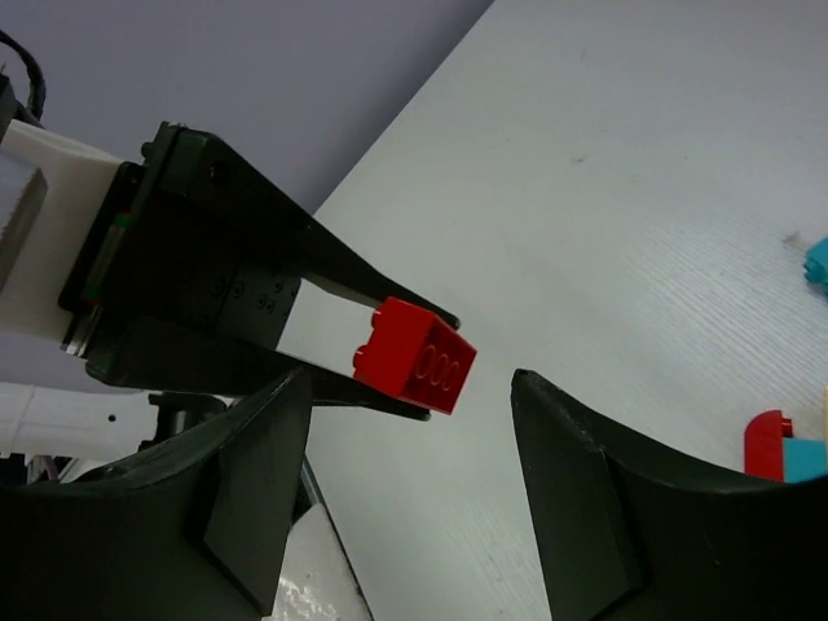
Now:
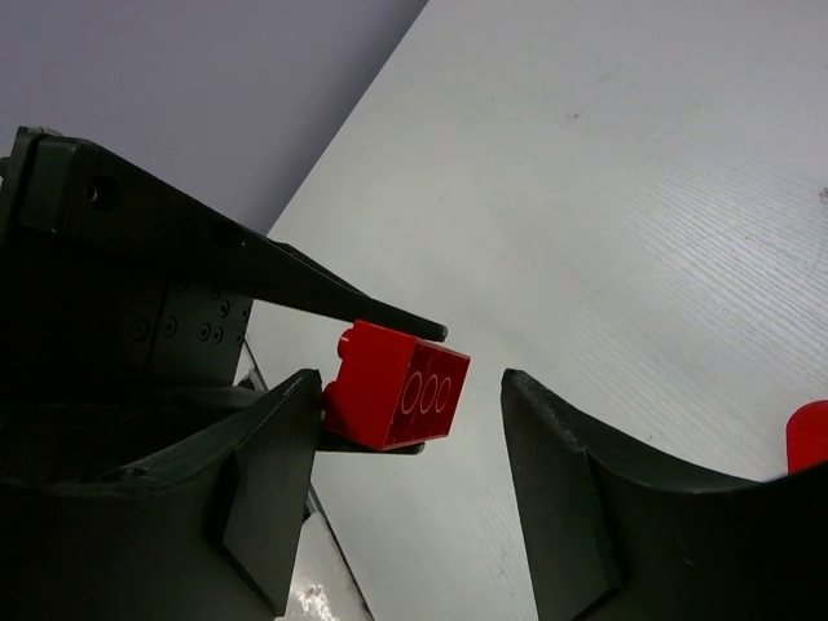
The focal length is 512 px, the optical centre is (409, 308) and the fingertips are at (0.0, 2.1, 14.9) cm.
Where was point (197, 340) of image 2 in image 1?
[255, 307]
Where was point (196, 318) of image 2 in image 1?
[257, 288]
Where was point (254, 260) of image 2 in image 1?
[314, 241]
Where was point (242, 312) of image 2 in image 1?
[291, 292]
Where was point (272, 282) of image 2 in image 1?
[325, 261]
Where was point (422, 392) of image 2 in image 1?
[434, 365]
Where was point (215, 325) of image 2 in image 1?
[270, 298]
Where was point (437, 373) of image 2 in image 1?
[448, 354]
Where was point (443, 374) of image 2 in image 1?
[452, 357]
